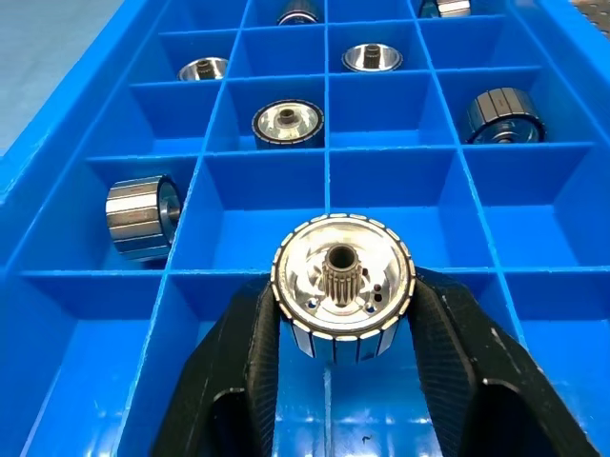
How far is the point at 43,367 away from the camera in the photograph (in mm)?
132

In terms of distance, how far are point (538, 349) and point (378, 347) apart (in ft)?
0.228

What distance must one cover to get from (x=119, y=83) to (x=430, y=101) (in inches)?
6.07

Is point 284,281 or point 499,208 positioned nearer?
point 284,281

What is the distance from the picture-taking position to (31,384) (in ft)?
0.419

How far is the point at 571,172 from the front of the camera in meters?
0.155

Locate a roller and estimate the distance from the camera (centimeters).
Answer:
[343,285], 9.6 centimeters

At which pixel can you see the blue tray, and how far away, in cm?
(86,170), 15.5 cm

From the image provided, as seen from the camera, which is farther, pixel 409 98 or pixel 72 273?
pixel 409 98

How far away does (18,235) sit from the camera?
123 millimetres

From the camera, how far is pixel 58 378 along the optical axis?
5.40 inches

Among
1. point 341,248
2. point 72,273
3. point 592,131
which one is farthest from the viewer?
point 592,131

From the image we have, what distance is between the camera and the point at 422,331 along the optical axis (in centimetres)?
9.1

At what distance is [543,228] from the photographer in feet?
0.538

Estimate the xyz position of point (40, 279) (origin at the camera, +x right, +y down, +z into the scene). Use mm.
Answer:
(-90, 14, 125)

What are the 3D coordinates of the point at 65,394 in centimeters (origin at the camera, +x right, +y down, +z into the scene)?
(-8.7, 5.7, 13.4)

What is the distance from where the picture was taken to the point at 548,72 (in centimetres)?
17.1

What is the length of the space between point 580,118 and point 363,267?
0.122m

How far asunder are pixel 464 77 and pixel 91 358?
0.681 ft
